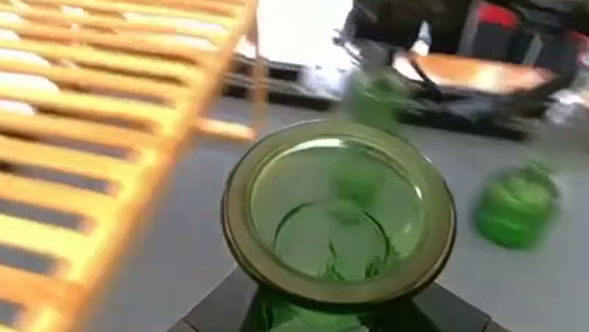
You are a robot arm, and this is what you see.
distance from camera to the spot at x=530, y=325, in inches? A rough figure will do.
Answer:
Looks like 15 inches.
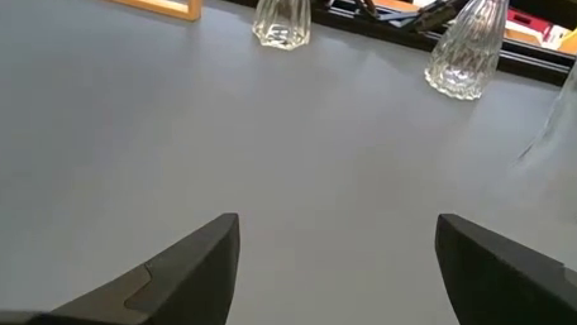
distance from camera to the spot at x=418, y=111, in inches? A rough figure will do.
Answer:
Looks like 16 inches.
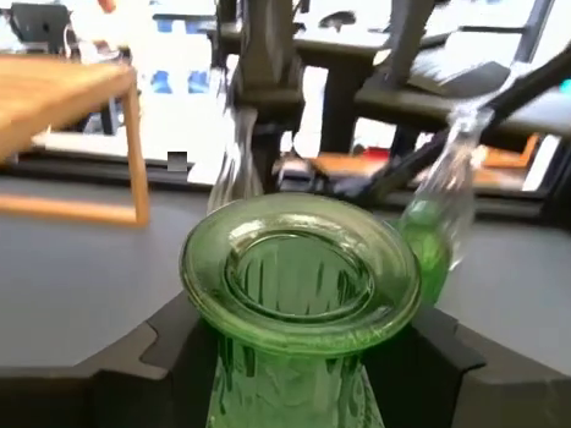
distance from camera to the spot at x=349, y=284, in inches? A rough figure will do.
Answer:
Looks like 4 inches.
